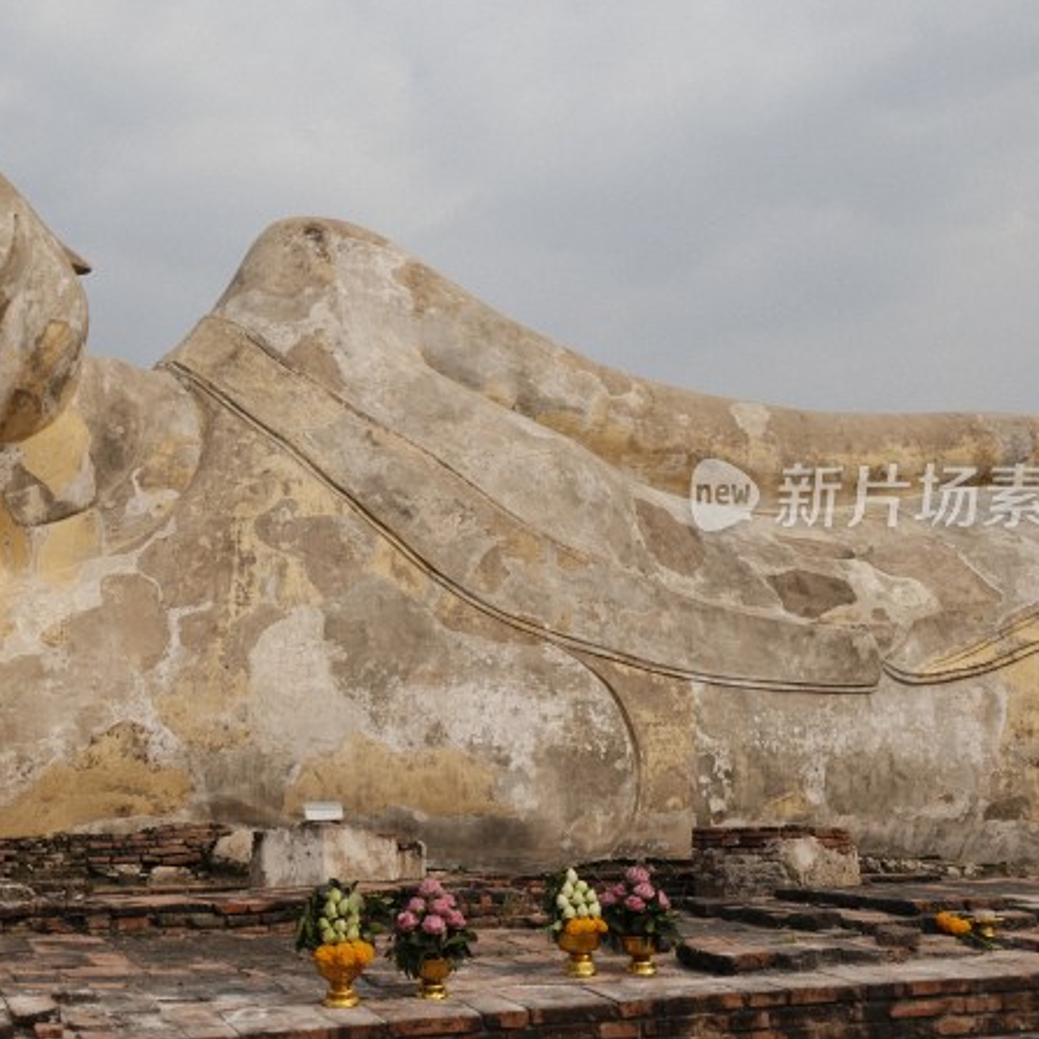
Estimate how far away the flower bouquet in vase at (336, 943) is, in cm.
480.5
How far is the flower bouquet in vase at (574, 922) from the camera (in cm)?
533.6
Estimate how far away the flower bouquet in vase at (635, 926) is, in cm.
534.8
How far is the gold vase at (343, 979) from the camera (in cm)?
473.0
